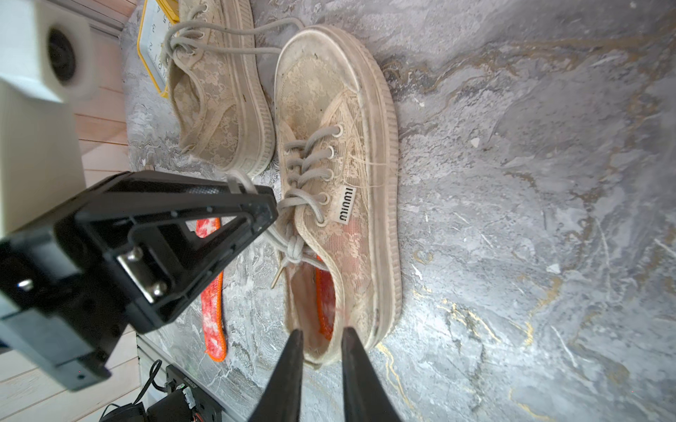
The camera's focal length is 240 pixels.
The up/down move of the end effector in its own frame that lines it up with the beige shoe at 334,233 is 0.2 cm up.
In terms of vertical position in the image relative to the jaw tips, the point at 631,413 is further down.
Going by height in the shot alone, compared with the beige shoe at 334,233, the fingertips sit lower.
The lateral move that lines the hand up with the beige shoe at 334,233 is 0.6 cm right.
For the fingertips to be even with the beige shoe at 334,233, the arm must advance 7.3 cm.
